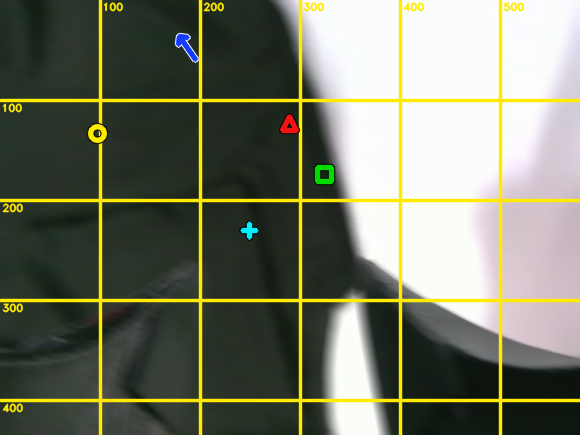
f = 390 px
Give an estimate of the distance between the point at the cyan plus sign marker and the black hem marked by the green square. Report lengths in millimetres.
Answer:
58
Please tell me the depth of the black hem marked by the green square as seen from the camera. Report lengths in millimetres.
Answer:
227
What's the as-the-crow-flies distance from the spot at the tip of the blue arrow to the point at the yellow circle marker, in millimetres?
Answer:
79
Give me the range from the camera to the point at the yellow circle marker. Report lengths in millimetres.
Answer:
236
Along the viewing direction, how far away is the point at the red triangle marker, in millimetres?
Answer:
219
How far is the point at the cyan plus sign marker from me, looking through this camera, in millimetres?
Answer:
243
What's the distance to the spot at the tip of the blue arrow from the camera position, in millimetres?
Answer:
212
